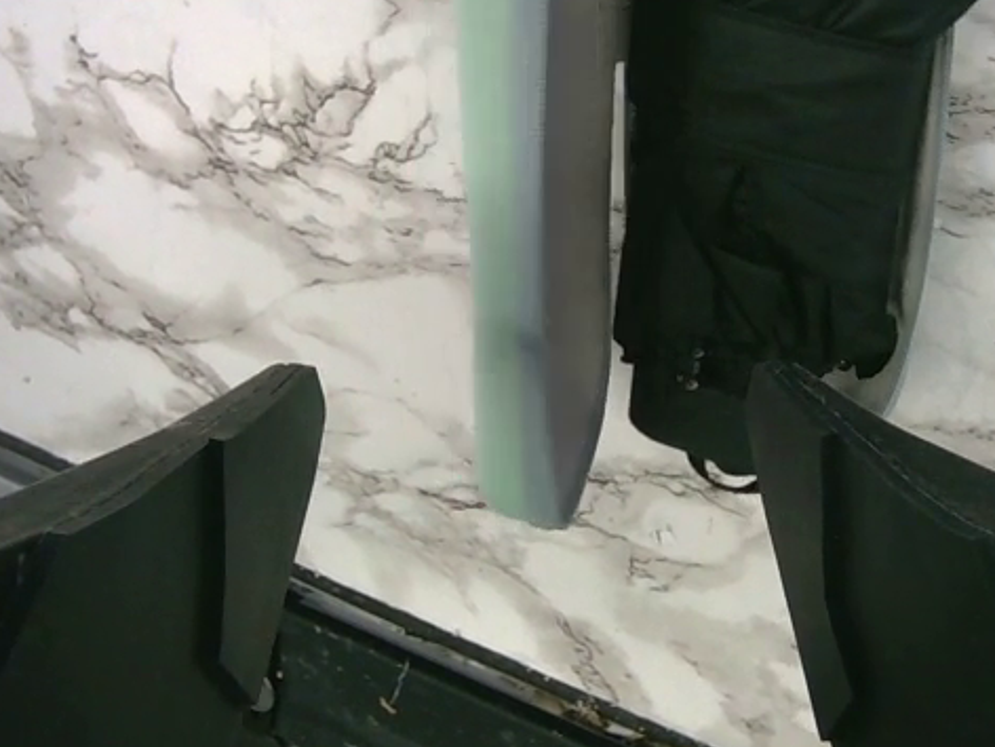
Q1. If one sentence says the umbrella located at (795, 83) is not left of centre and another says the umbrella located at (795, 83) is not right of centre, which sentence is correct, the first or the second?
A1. the first

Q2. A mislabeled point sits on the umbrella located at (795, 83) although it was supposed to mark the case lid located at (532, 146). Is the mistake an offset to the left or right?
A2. right

